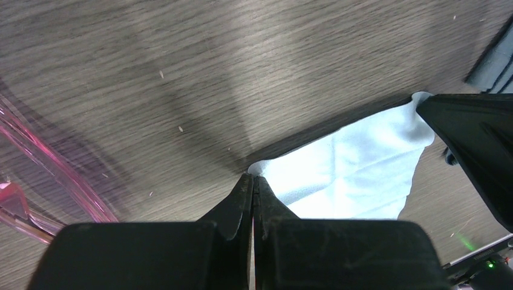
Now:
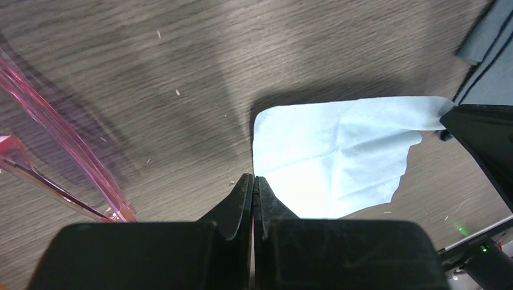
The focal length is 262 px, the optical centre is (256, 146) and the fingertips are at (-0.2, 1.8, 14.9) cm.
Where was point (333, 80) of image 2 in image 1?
[338, 111]
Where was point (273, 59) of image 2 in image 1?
[278, 94]
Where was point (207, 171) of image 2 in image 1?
[210, 201]
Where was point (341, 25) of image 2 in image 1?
[348, 58]
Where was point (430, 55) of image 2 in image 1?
[438, 84]
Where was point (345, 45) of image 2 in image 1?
[352, 77]
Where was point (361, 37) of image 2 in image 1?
[368, 69]
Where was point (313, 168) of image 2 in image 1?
[315, 198]
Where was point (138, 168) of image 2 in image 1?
[140, 201]
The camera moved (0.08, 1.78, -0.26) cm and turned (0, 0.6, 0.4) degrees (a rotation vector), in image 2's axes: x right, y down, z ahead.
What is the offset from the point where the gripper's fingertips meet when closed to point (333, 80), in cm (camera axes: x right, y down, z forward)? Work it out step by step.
Same point in image 1: (338, 111)
Lens distortion: small
Corrected for the turn = (338, 111) rotated by (0, -0.6, -0.4) degrees = (335, 111)
Shift in y = 111 - 80 = 31 px
Pixels from centre = 111 - 146 = -35 px
Depth = (focal length · move down - pixels from centre · move ahead) / shift = (262 · 1.78 - (-35) · (-0.26)) / 31 = (466.36 - 9.1) / 31 = 457.26 / 31 = 14.8 cm
Right of the camera = (x - centre x) · depth / focal length = (333 - 256) · 14.8 / 262 = 4.3 cm
Down from the camera = (y - centre y) · depth / focal length = (80 - 146) · 14.8 / 262 = -3.7 cm
From the fingertips = (right, down, depth) - fingertips = (4.3, -3.7, 14.8) - (-0.2, 1.8, 14.9) = (4.5, -5.5, -0.1) cm
Between the fingers? no
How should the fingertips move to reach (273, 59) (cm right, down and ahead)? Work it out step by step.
Same point in image 1: (278, 94)
Lens distortion: small
Corrected for the turn = (278, 94) rotated by (0, -0.6, -0.4) degrees = (275, 94)
Shift in y = 94 - 59 = 35 px
Pixels from centre = 94 - 146 = -52 px
Depth = (focal length · move down - pixels from centre · move ahead) / shift = (262 · 1.78 - (-52) · (-0.26)) / 35 = (466.36 - 13.52) / 35 = 452.84 / 35 = 12.9 cm
Right of the camera = (x - centre x) · depth / focal length = (273 - 256) · 12.9 / 262 = 0.8 cm
Down from the camera = (y - centre y) · depth / focal length = (59 - 146) · 12.9 / 262 = -4.3 cm
From the fingertips = (right, down, depth) - fingertips = (0.8, -4.3, 12.9) - (-0.2, 1.8, 14.9) = (1.0, -6.1, -2.0) cm
Between the fingers? no
